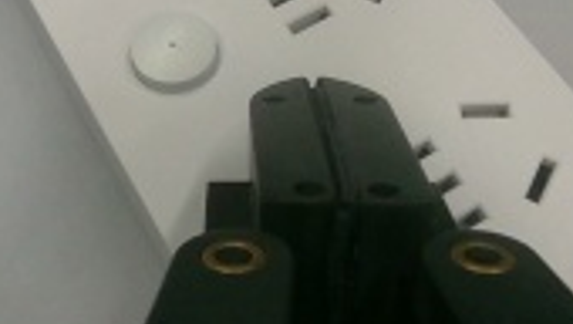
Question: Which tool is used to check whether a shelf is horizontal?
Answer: A spirit level

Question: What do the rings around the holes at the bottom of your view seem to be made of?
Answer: Brass or a similar metal

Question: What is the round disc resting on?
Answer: A pale, flat surface with slots

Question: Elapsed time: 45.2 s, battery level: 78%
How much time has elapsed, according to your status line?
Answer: 45.2 s

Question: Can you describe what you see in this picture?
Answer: My dark gripper with its two fingers closed is over a pale, flat surface that has several dark slots and a round, whitish disc on it.

Question: closer to camera: the point at column 372, row 244 or the point at column 210, row 18?
Answer: point at column 372, row 244

